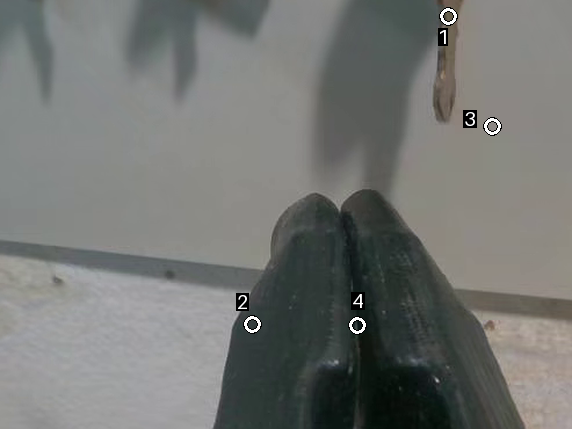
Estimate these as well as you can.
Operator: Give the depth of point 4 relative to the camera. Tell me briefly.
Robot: 6.6 cm or so.
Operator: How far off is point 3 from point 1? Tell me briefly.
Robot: Estimated: 3.3 cm.
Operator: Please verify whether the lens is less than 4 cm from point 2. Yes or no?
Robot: No
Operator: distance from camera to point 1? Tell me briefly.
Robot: Estimated at 12.1 cm.
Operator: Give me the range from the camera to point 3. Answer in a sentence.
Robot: It's about 13.0 cm away.
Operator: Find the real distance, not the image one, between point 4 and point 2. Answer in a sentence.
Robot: The distance is about 1.5 cm.
